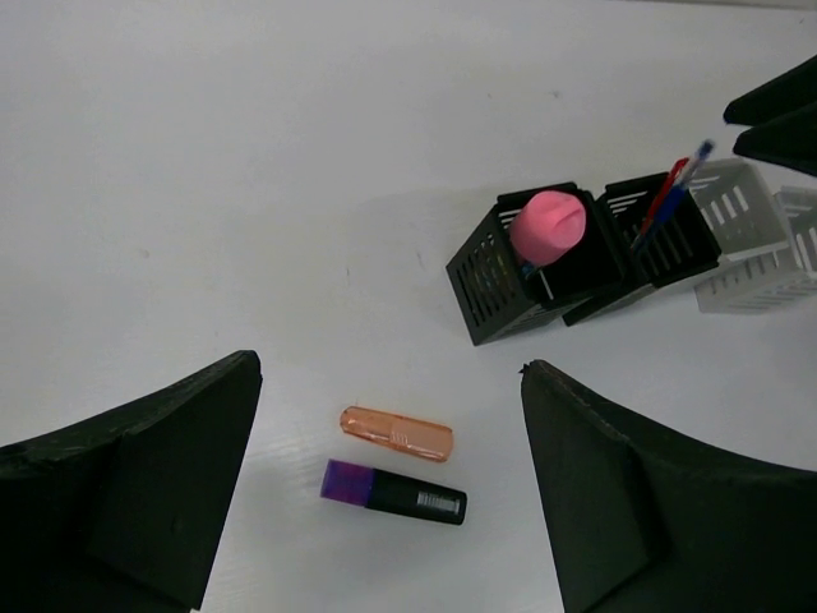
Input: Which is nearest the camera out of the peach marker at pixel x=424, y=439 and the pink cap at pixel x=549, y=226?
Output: pink cap
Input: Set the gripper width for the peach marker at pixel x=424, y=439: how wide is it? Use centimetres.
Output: 2.4
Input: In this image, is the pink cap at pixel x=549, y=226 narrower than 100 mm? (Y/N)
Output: Y
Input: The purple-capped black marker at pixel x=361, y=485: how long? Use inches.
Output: 4.1
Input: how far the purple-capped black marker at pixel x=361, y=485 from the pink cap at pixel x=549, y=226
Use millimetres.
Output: 213
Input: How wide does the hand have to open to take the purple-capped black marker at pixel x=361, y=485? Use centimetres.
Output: 2.5
